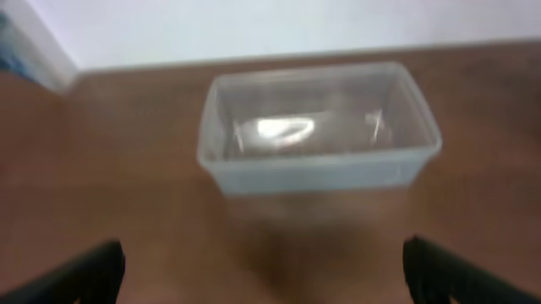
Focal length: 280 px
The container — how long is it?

Approx. 326mm.

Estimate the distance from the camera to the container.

Approx. 511mm.

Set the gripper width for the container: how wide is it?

Approx. 206mm.

